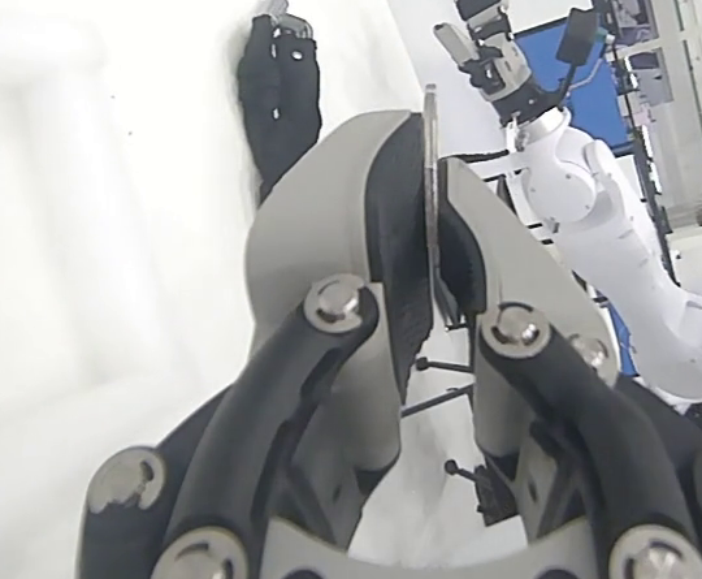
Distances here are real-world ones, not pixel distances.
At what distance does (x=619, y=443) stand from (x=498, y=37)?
61.1cm

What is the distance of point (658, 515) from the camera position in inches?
2.65

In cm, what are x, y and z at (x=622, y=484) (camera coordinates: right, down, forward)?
(3.0, 2.2, 7.1)

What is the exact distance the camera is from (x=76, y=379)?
0.933 feet

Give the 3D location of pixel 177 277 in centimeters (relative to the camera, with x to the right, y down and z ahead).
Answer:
(-9.1, -0.7, 34.8)

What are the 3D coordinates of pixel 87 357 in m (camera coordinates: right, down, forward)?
(-0.113, 0.028, 0.291)

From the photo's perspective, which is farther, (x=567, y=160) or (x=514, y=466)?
(x=567, y=160)

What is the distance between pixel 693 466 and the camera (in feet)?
0.247

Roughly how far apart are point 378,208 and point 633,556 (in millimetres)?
65

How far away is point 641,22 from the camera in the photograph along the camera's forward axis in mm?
5428

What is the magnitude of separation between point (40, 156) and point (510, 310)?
25.4 centimetres

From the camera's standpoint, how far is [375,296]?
9.8cm

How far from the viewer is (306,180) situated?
0.367 feet

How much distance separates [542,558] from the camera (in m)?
0.068

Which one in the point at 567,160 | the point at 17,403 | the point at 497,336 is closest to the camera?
the point at 497,336

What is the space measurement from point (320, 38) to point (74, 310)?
0.372m

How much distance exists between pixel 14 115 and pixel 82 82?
1.76 inches

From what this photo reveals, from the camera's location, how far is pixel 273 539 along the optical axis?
0.244ft

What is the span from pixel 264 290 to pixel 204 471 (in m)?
0.036

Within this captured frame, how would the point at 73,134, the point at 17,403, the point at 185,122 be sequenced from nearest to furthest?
the point at 17,403
the point at 73,134
the point at 185,122

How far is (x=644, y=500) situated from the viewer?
0.225ft

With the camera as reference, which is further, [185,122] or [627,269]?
[627,269]
